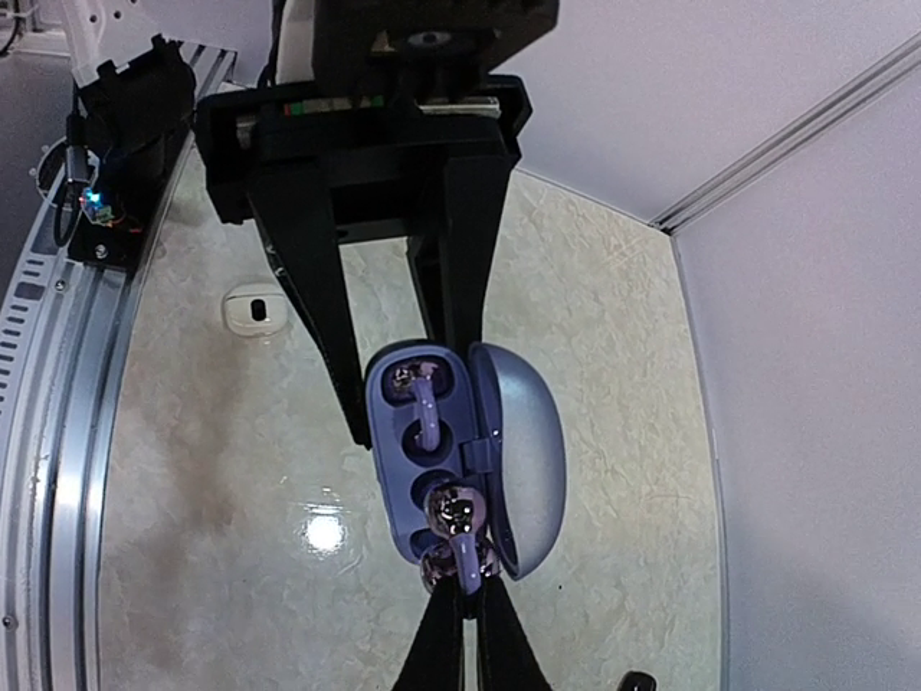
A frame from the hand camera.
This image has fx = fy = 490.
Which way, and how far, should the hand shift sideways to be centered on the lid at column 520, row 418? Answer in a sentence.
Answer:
It's 12 mm to the right.
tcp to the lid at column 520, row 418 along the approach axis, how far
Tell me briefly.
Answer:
Roughly 27 mm.
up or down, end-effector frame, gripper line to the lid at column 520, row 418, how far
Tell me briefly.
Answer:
27 mm up relative to the gripper axis.
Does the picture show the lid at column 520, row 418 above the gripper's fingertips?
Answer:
Yes.
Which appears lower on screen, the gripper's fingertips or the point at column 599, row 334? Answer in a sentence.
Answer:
The gripper's fingertips are lower in the camera image.
